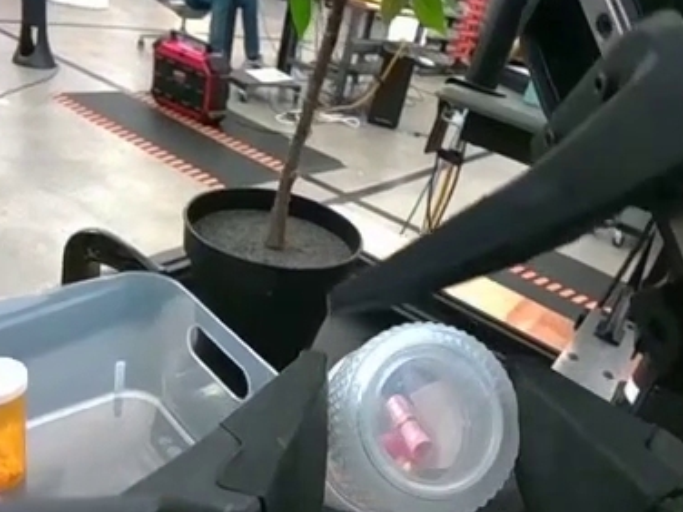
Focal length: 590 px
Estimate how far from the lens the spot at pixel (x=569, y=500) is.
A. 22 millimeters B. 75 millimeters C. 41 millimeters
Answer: B. 75 millimeters
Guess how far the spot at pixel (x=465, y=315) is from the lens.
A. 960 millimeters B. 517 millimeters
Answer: B. 517 millimeters
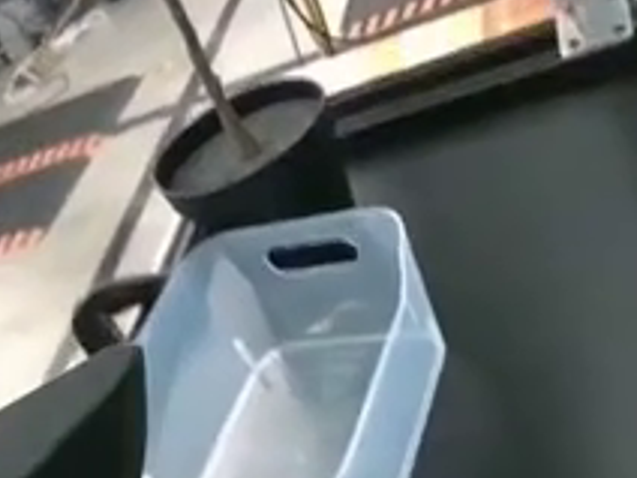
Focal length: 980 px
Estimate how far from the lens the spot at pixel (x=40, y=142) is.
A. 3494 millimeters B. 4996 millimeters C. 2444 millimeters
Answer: A. 3494 millimeters
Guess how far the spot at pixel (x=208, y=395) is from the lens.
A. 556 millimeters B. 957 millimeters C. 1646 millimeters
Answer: A. 556 millimeters
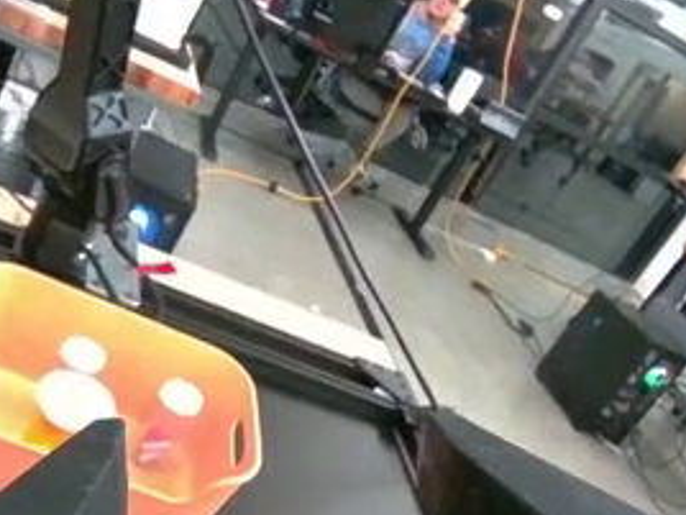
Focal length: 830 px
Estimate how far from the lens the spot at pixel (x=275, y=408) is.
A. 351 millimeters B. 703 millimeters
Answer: B. 703 millimeters
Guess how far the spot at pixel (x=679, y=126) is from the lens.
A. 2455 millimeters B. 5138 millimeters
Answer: B. 5138 millimeters
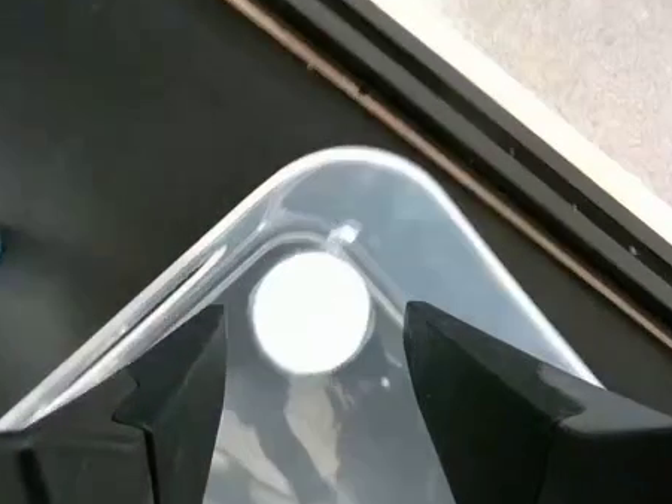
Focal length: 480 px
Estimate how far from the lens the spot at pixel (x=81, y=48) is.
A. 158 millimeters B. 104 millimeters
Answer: A. 158 millimeters
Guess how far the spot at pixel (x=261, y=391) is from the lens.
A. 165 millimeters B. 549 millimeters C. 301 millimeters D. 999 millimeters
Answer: A. 165 millimeters
